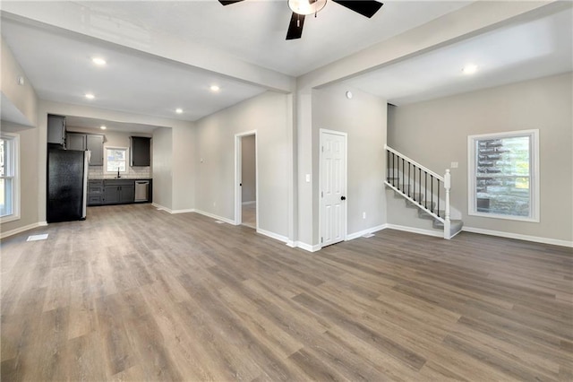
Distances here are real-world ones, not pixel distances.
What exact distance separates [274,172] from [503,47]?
12.5 feet

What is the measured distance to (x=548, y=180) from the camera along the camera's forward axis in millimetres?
4410

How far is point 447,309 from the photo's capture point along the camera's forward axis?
92.0 inches

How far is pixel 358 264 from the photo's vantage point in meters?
3.52

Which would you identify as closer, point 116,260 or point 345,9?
point 345,9

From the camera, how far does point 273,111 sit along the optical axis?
4754mm

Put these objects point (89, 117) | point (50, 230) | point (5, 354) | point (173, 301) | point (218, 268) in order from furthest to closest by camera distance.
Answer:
point (89, 117)
point (50, 230)
point (218, 268)
point (173, 301)
point (5, 354)

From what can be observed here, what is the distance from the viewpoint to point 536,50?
3.40 meters

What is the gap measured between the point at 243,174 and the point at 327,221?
19.3 feet

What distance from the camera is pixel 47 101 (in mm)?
5707

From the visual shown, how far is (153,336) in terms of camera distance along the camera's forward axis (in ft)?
6.36

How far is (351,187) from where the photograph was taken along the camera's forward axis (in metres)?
4.88

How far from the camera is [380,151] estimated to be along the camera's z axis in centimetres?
560

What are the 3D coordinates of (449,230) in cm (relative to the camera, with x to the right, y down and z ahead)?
(310, 76, 475)

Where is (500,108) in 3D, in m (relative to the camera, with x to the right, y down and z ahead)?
(4.13, -1.58, 4.84)

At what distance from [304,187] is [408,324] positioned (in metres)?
2.51

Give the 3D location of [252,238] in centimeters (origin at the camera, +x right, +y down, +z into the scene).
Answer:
(-66, 92, 479)

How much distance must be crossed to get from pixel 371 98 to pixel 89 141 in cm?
895

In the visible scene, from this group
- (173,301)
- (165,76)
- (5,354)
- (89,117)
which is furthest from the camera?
(89,117)

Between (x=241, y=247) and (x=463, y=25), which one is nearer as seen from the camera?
(x=463, y=25)

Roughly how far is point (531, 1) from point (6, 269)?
20.6 ft

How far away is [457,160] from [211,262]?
5348 mm

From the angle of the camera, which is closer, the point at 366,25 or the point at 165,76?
the point at 366,25
